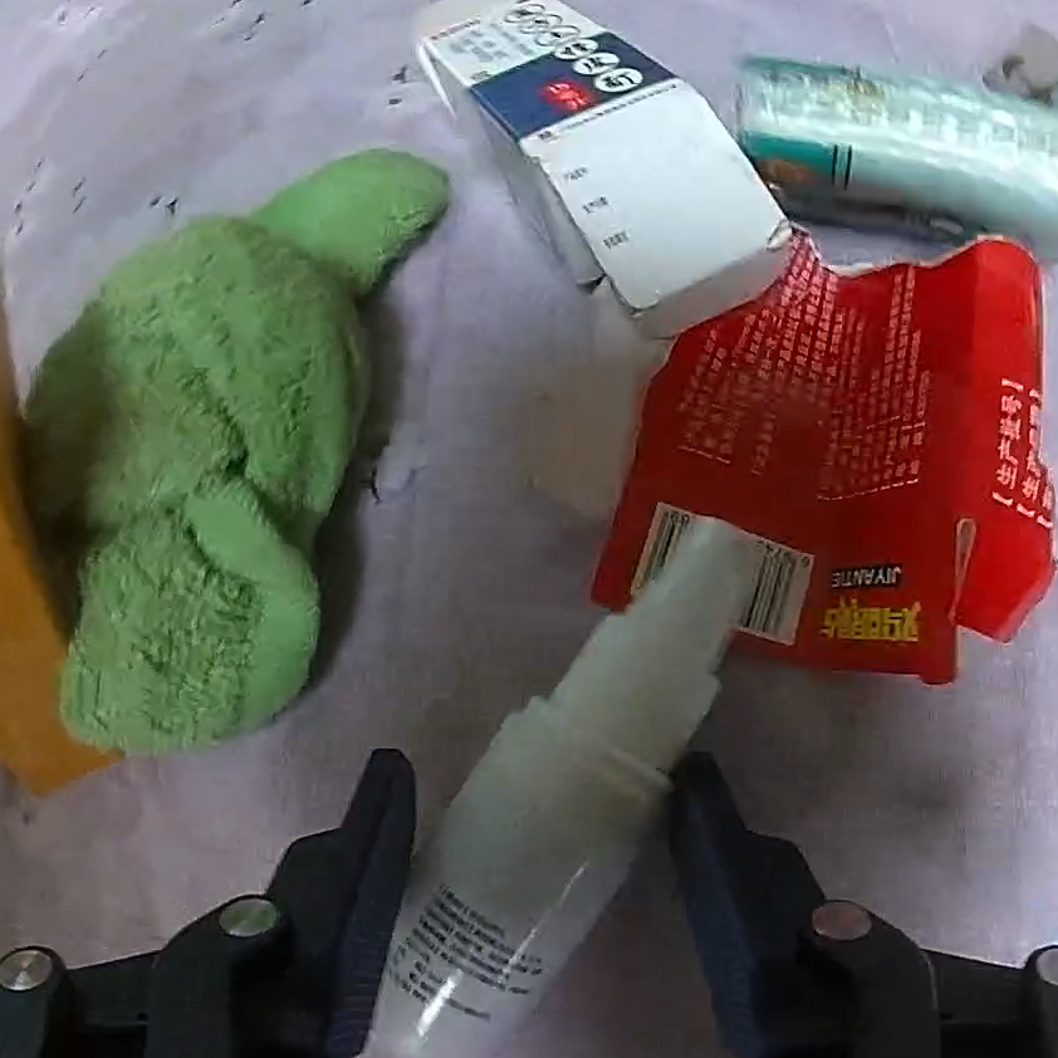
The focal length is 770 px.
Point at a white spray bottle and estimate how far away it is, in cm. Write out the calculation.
Pixel: (533, 851)
Edge pixels: (490, 743), (641, 842)
Apparent span = sqrt((641 - 490)^2 + (842 - 743)^2) = 181 px
Real span ≈ 2.7 cm
Distance from the camera = focal length * real span / apparent span = 770 * 2.7 / 181 = 11.5 cm
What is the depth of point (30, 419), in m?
0.115
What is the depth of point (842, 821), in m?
0.119
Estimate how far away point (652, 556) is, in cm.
13.1
